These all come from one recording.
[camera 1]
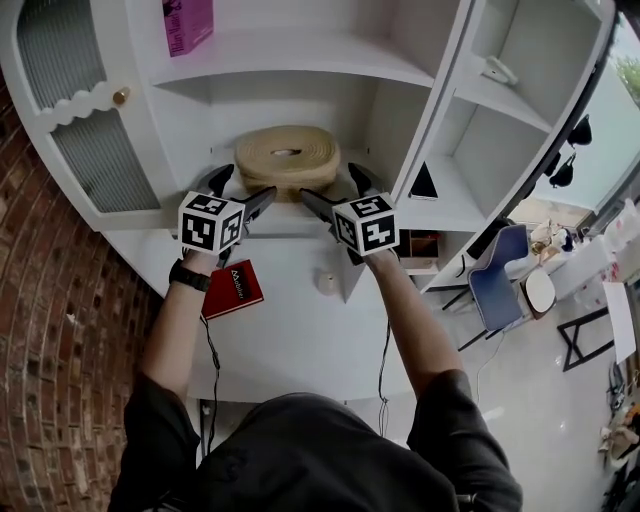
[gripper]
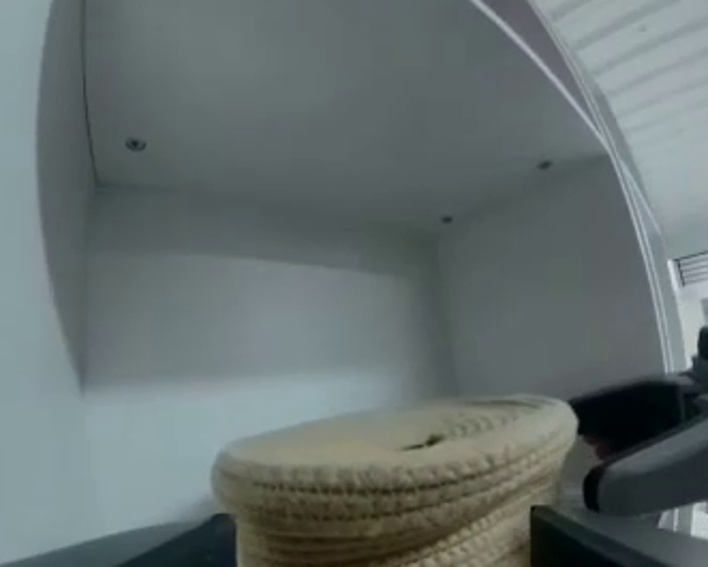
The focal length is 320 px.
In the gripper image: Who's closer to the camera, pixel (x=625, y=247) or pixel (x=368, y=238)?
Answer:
Closer: pixel (x=625, y=247)
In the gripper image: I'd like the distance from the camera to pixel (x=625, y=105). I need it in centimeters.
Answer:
I'd say 163.8cm.
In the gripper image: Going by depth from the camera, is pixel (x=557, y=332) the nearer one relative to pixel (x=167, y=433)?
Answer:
No
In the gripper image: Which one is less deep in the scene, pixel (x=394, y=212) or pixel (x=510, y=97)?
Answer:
It's pixel (x=510, y=97).
